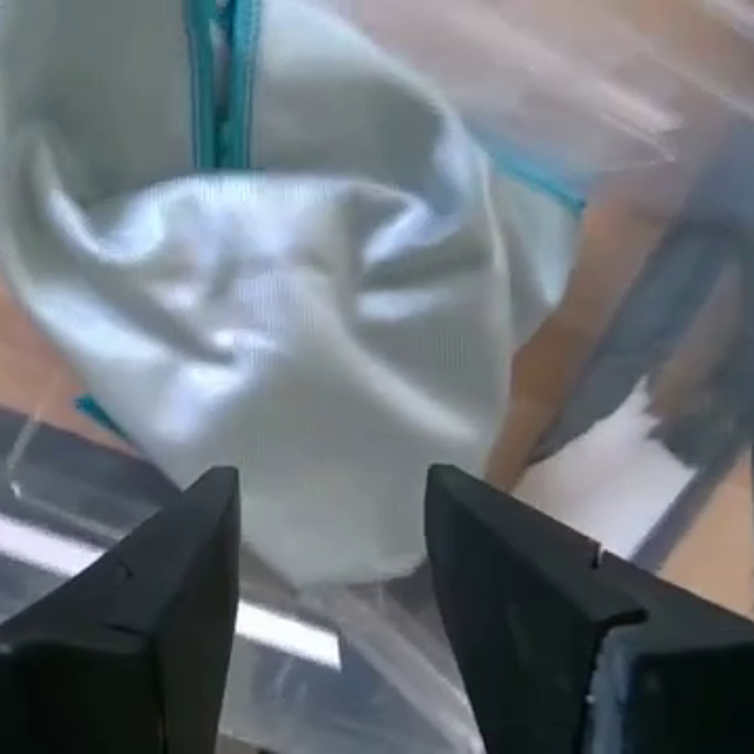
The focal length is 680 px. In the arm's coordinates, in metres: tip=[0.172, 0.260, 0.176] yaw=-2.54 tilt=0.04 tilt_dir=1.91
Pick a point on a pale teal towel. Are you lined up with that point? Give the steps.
Pale teal towel: at (244, 315)
Going straight down, the gripper lands at: (321, 324)
Gap right in the picture ≈ -0.021 m
Gap up in the picture ≈ 0.003 m
Picture right, in the arm's axes = (cos(yaw), sin(yaw)) = (cos(-2.54), sin(-2.54)) = (-0.824, -0.566)
Picture up, in the arm's axes = (-sin(yaw), cos(yaw)) = (0.566, -0.824)
Move = gap right × picture right + gap up × picture up = -0.021 × (-0.824, -0.566) + 0.003 × (0.566, -0.824) = (0.019, 0.009) m
Target = tip + move = (0.172, 0.260) + (0.019, 0.009) = (0.191, 0.269) m
Distance to move = √(0.019² + 0.009²) = 0.021 m
Lined up (within 0.02 m)? 0.021 ≥ 0.02, so no
